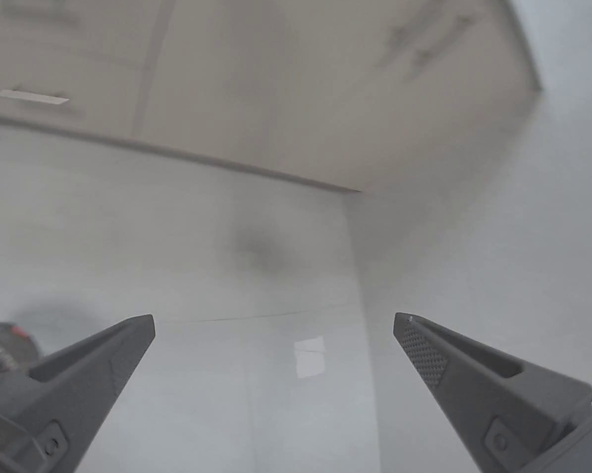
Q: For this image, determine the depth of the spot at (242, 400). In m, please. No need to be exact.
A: Roughly 0.61m from the viewpoint.
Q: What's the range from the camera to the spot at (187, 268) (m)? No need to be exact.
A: Roughly 0.62m.
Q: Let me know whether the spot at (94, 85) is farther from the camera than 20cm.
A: yes
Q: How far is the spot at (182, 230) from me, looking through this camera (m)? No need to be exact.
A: It's 0.64m away.
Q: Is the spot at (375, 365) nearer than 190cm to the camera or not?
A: yes
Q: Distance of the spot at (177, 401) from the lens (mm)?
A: 519mm.
